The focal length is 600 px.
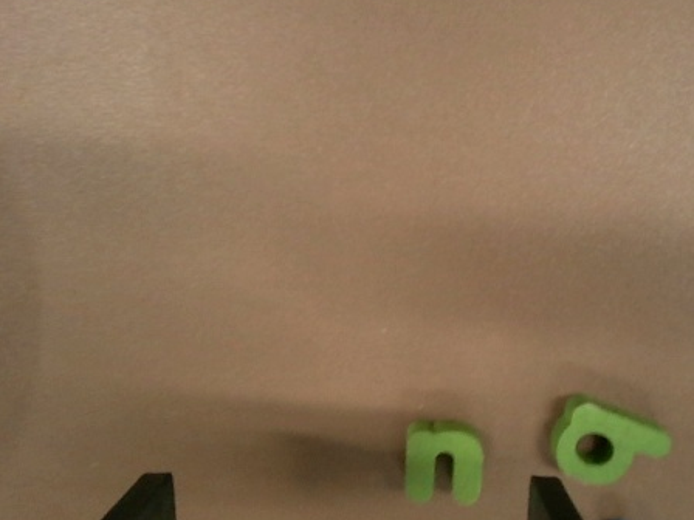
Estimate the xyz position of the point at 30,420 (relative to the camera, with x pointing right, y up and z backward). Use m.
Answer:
(-0.099, -0.050, -0.192)

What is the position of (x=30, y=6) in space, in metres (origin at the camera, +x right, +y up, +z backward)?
(-0.087, 0.070, -0.173)

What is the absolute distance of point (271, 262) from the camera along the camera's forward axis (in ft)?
0.587

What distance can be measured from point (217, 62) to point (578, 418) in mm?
146

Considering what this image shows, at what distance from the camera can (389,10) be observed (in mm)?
166

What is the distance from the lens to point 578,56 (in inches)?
6.46

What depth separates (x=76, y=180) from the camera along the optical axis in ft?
0.589

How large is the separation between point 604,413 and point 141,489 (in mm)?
128

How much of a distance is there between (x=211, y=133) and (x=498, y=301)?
0.096 m

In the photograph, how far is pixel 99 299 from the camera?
7.26 inches

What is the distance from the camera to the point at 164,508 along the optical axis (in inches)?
5.72

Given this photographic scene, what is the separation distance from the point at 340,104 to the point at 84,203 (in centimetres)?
8.0

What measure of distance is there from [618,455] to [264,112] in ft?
0.478

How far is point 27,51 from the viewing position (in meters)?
0.175

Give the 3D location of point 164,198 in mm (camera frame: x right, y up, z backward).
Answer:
(-52, 18, -178)

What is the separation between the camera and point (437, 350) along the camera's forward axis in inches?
7.07

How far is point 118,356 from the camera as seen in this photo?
187mm

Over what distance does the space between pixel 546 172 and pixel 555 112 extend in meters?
0.017
